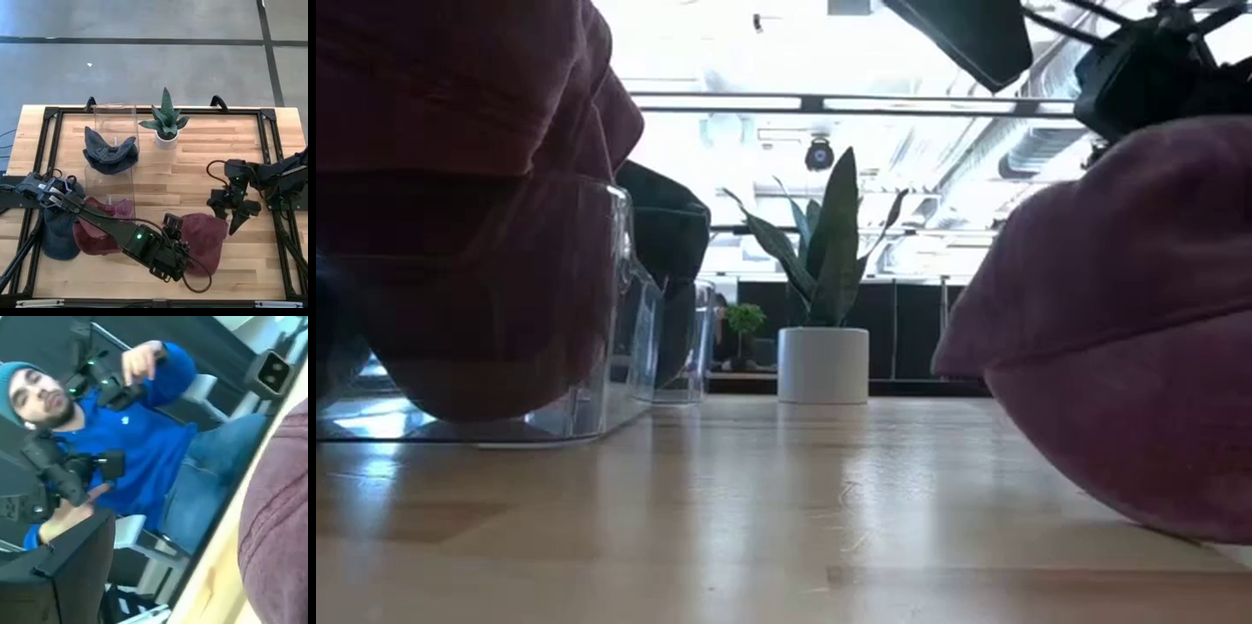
Q1. Please tell me the depth of the point at (258, 407) as seen from the camera. Measure in m.
A1. 2.06 m.

Q2. Say the depth of the point at (11, 485). Measure in m.
A2. That's 2.19 m.

Q3. Check if the point at (180, 430) is closer to camera than the point at (226, 376).
A3. Yes

Q4. Roughly how far is the point at (258, 407) from the point at (226, 376) in the actual scene in m?
A4. I get 0.37 m.

Q5. How far does the point at (30, 410) lie from the point of view of this shot in m?
A5. 0.75 m, roughly.

Q6. Distance between the point at (30, 410) and the point at (11, 485) please
Measure in m.
A6. Approximately 1.67 m.

Q7. So how far away from us is the point at (245, 330) in this picture in m?
A7. It's about 3.09 m away.

Q8. How far away does the point at (238, 486) sit from the point where this was shot in m?
A8. The depth is 0.34 m.

